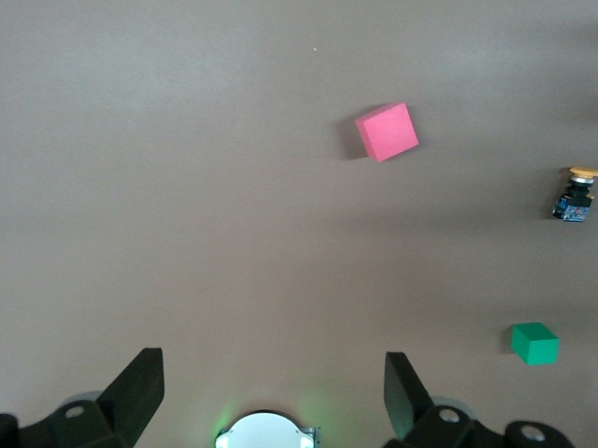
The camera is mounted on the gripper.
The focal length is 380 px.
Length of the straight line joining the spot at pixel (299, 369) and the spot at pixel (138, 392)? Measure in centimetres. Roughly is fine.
60 cm

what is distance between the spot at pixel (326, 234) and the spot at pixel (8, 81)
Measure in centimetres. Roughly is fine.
51 cm

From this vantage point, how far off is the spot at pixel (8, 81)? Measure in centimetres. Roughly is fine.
53 cm

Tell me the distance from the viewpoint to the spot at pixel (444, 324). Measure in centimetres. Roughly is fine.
66 cm

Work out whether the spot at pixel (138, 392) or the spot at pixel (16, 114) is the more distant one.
the spot at pixel (16, 114)

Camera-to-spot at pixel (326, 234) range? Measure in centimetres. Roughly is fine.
61 cm

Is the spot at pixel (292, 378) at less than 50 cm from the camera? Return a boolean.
false

